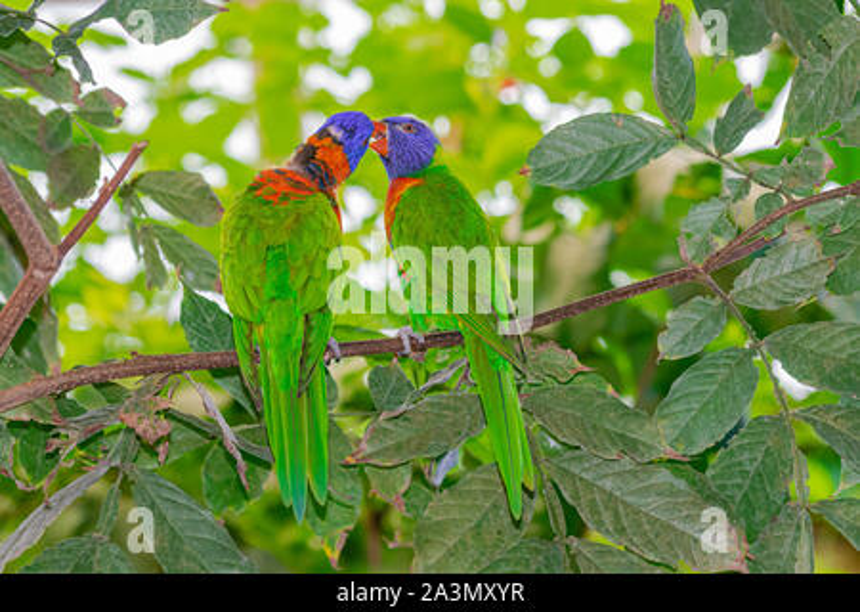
Prompt: Tell which is farther away: the surface at x=709, y=484 or the surface at x=461, y=228.
Response: the surface at x=461, y=228

Prompt: Tell which is farther away: the surface at x=761, y=452 or the surface at x=362, y=308.
Response: the surface at x=362, y=308

Prompt: i need the depth for the thin twig at x=102, y=199
Response: 81 cm

